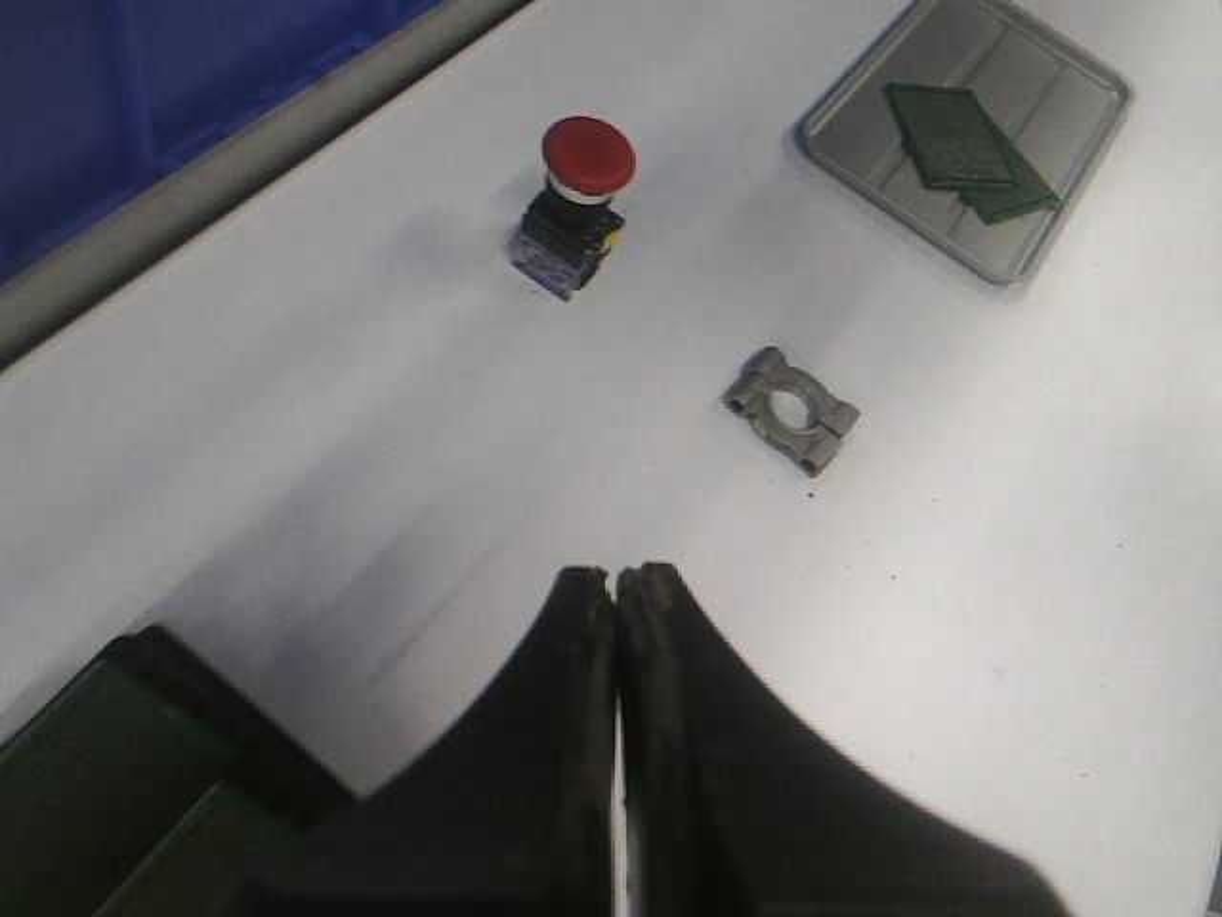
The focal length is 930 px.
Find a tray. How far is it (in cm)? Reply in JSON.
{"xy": [1058, 104], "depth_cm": 59.5}
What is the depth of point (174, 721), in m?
0.247
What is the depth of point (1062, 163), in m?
0.567
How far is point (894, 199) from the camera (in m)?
0.516
